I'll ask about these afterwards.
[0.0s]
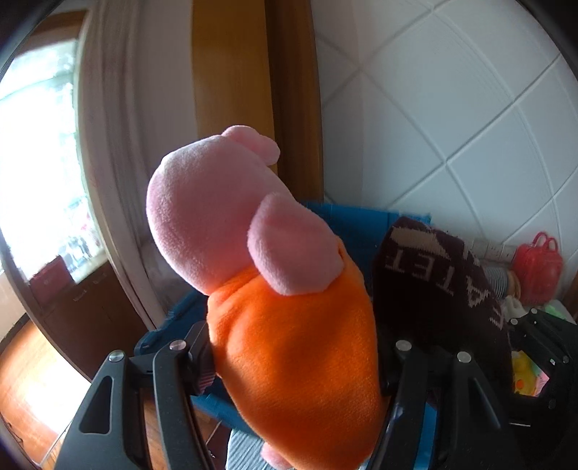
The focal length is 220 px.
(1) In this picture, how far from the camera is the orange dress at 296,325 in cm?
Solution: 7.1 cm
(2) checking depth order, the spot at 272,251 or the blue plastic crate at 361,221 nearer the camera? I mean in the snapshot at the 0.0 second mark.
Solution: the spot at 272,251
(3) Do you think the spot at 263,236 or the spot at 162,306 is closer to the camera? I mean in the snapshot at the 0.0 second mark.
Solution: the spot at 263,236
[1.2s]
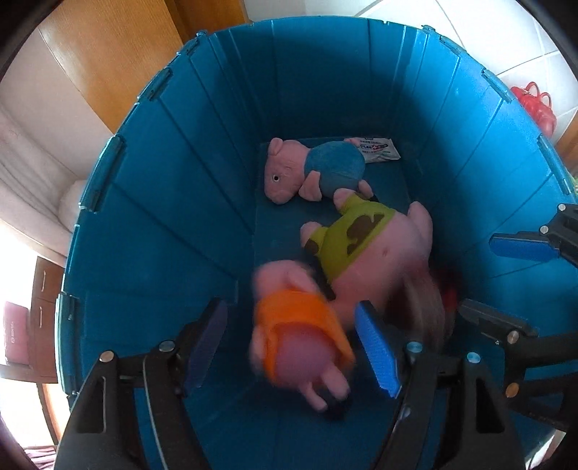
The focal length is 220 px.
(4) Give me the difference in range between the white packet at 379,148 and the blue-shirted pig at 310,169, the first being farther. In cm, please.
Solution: 6.5 cm
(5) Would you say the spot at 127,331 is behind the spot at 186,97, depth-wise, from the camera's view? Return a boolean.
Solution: false
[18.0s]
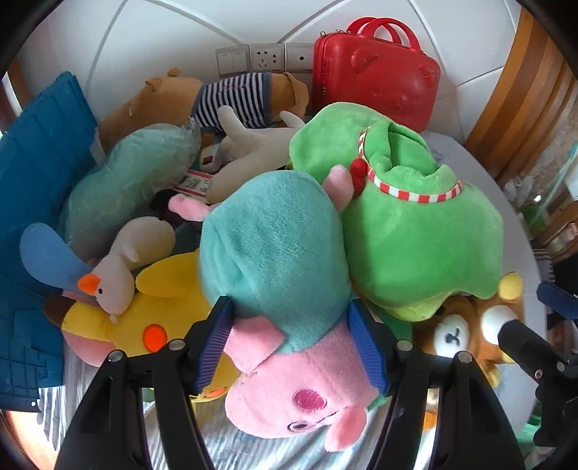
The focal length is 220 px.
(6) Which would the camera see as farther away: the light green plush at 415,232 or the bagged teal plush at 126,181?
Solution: the bagged teal plush
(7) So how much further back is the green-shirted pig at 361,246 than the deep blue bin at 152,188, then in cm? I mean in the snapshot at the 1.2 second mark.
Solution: 10.2 cm
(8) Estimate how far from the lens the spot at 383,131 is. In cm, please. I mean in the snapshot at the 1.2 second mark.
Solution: 44.1 cm
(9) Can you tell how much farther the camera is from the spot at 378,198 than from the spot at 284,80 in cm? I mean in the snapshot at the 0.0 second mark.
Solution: 18.7 cm
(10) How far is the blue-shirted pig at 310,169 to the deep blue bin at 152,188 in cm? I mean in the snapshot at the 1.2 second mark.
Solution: 27.2 cm
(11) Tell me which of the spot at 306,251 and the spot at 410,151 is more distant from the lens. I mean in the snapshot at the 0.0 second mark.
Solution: the spot at 410,151
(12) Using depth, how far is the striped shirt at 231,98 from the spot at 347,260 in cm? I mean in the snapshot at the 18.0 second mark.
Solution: 37.7 cm
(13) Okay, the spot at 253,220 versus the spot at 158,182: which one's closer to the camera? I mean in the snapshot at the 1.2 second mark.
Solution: the spot at 158,182
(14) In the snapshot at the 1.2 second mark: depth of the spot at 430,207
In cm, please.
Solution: 33.3 cm
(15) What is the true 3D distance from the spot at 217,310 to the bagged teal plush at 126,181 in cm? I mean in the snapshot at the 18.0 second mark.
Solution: 21.1 cm
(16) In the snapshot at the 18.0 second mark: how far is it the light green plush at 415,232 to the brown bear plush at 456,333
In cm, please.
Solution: 14.8 cm
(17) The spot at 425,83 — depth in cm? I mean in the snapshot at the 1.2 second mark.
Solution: 25.6 cm
